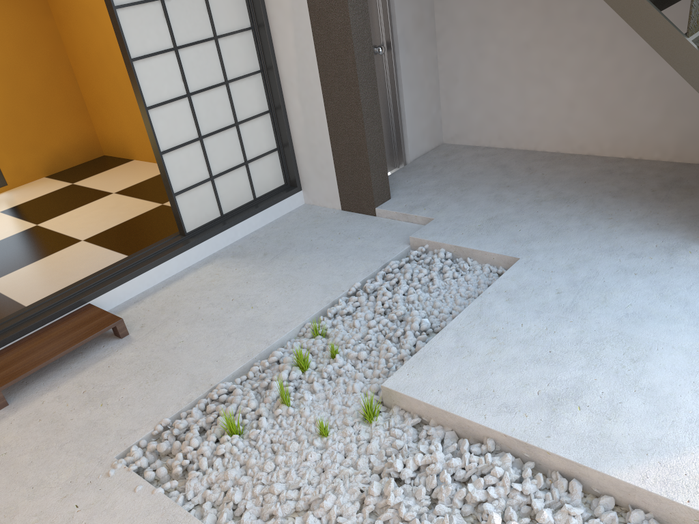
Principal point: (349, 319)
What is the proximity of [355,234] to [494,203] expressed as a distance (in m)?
0.89

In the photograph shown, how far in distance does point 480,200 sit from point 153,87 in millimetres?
2077

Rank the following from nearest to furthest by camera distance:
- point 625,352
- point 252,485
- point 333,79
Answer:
point 252,485 → point 625,352 → point 333,79

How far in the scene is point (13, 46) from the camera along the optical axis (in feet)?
17.1

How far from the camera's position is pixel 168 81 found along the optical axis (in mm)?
3506

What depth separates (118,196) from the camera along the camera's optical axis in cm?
484

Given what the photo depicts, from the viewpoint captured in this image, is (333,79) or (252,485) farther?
(333,79)

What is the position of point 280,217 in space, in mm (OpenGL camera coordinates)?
(-491, 716, -4272)

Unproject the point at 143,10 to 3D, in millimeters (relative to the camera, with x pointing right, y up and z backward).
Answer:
(-1126, 1683, -3287)

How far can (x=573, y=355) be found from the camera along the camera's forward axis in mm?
2395

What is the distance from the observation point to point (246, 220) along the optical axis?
4064 millimetres

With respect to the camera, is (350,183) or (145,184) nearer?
(350,183)

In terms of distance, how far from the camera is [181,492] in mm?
2225

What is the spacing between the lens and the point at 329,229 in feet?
13.0

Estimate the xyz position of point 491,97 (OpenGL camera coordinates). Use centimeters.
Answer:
(106, 166, -451)

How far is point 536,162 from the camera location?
4.27m

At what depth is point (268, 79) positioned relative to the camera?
4.00m

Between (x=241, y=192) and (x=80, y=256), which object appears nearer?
(x=80, y=256)

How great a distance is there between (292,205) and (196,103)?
38.7 inches

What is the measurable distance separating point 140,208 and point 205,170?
36.3 inches

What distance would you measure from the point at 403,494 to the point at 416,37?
3.53 metres

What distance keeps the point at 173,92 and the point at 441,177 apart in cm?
189

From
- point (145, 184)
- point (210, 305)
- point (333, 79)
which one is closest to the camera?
point (210, 305)
